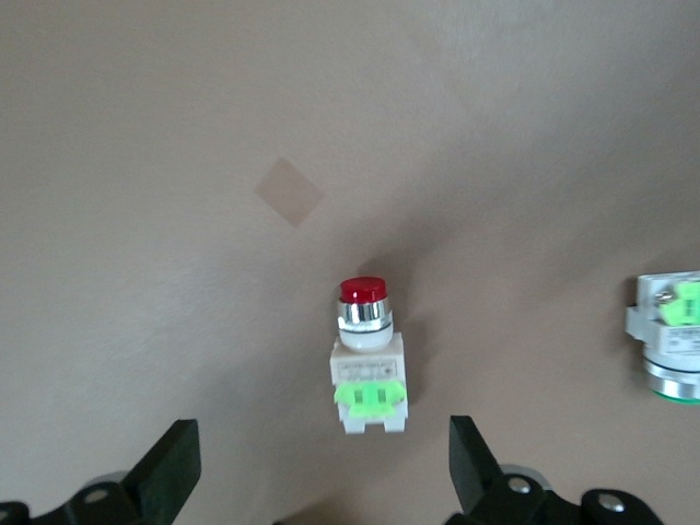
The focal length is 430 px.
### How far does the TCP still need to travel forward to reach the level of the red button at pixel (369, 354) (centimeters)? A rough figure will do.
5 centimeters

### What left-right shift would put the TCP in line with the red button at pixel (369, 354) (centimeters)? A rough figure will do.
2 centimeters to the right

